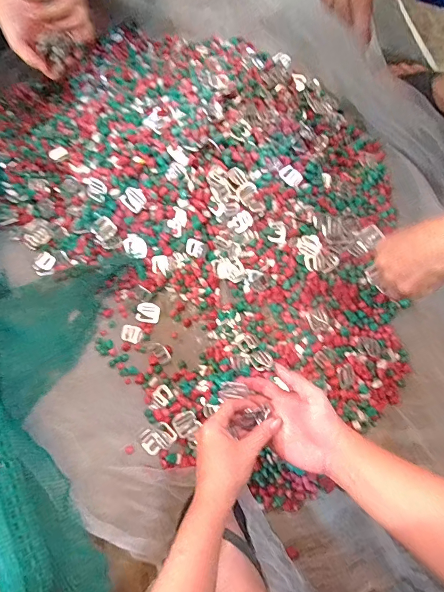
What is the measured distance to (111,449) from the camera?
518 millimetres

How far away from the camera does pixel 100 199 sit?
57.9cm

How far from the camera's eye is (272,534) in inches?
18.67

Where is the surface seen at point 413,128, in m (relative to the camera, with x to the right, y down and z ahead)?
(0.335, -0.292, 0.629)

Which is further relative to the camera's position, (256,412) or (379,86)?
(379,86)

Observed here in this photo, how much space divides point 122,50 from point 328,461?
0.817 meters

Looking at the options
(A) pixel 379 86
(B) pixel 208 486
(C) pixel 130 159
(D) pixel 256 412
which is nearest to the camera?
(B) pixel 208 486

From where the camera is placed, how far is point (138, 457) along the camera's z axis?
1.705 feet

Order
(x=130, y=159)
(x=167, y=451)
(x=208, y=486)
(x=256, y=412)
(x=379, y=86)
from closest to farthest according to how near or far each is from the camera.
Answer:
(x=208, y=486)
(x=256, y=412)
(x=167, y=451)
(x=130, y=159)
(x=379, y=86)

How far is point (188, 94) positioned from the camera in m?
0.584

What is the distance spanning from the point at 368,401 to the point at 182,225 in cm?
39.7

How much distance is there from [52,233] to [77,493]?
1.315 feet

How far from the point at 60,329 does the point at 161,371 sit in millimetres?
176

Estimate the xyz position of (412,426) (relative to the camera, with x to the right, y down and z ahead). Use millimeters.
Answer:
(278, 190, 524)

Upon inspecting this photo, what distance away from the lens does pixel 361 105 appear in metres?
0.684

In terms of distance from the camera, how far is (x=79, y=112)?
0.606 metres

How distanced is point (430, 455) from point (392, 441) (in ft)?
0.160

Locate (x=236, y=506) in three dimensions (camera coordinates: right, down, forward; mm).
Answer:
(19, 287, 491)

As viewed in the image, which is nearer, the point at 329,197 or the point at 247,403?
the point at 247,403

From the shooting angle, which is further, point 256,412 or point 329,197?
point 329,197

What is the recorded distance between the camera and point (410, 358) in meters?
0.568

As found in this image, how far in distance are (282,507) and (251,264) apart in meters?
0.359

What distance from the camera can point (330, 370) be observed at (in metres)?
0.548
